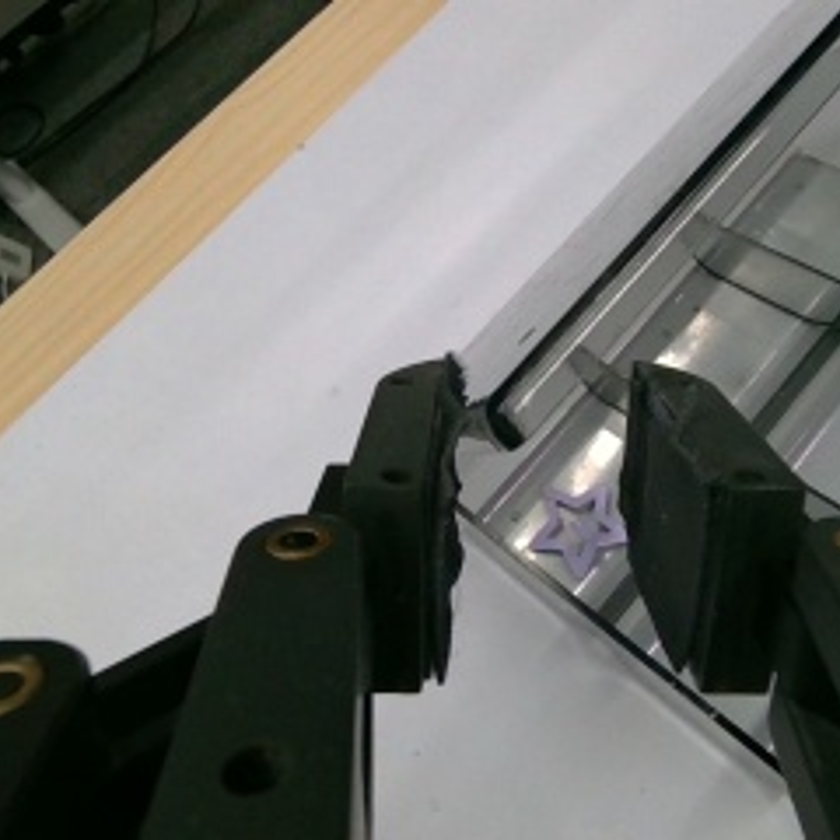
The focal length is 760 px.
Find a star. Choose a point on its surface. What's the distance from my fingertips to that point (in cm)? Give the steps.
Where the fingertips would meet: pixel (554, 434), depth ≈ 11.2 cm
Star: pixel (575, 533), depth ≈ 22.6 cm
Ahead = object depth - fingertip depth = 22.6 - 11.2 = 11.4 cm
Right of the fingertips ≈ 1.6 cm
Down from the fingertips ≈ 3.2 cm
Total distance = √(ahead² + right² + down²) = √(11.4² + 1.6² + 3.2²) = 11.9 cm
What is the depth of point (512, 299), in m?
0.271
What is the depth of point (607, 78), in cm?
31.4
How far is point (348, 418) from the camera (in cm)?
26.9
